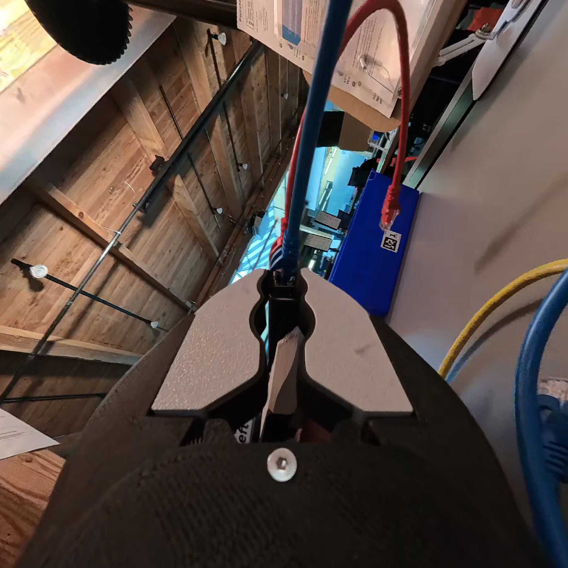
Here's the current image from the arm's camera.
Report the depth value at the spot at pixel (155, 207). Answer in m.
approx. 3.69 metres

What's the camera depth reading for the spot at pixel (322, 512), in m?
approx. 0.04 metres

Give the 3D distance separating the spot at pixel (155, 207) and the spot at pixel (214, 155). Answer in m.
approx. 1.65 metres

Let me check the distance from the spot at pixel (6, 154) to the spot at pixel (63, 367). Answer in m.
approx. 2.80 metres

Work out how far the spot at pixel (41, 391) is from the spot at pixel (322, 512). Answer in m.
approx. 4.19 metres

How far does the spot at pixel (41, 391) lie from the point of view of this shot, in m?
approx. 2.90 metres

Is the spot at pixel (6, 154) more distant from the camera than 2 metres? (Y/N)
N

